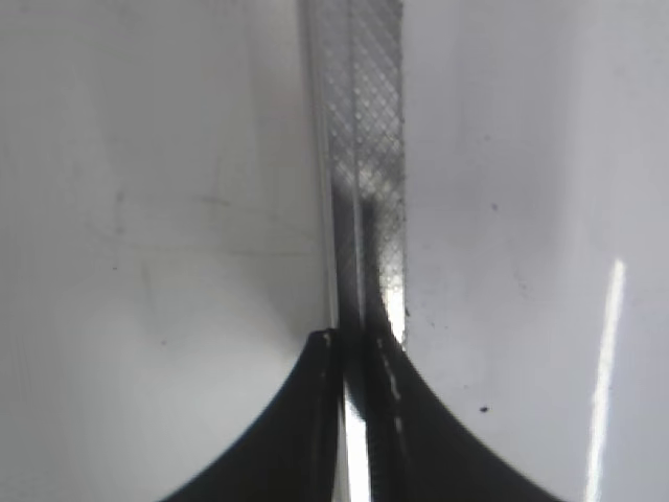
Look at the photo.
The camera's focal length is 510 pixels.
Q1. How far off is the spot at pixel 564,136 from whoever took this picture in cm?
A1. around 10.6 cm

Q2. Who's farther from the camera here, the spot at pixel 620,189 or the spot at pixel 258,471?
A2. the spot at pixel 620,189

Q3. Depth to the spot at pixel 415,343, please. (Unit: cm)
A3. around 11.5 cm

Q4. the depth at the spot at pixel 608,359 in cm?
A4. around 12.3 cm

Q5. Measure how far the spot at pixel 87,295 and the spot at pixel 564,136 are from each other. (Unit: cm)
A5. around 10.6 cm

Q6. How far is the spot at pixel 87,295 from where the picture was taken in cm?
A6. around 11.1 cm

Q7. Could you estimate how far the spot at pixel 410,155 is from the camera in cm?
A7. around 10.2 cm

